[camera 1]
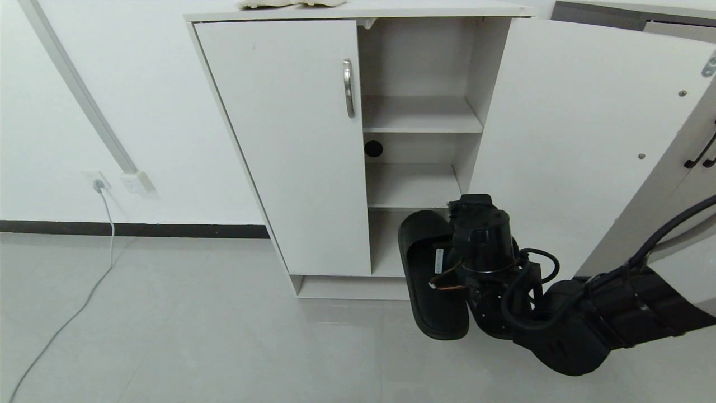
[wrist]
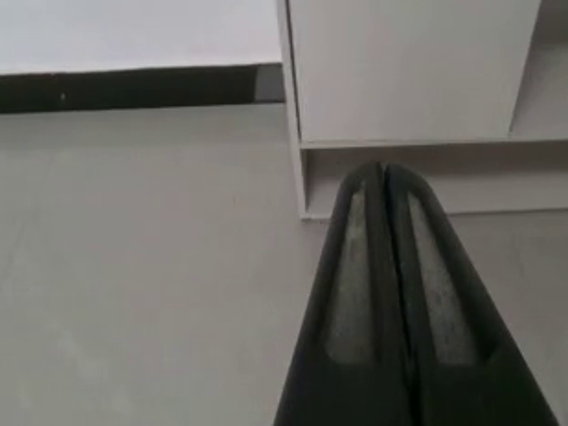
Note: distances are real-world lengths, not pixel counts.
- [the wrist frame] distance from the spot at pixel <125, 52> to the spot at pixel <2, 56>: 6.8 inches
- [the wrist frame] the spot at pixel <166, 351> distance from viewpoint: 25.9 inches
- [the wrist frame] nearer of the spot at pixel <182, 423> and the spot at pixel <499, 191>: the spot at pixel <182, 423>
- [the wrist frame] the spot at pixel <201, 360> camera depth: 25.5 inches
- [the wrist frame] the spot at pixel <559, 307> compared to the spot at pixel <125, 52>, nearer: the spot at pixel <559, 307>
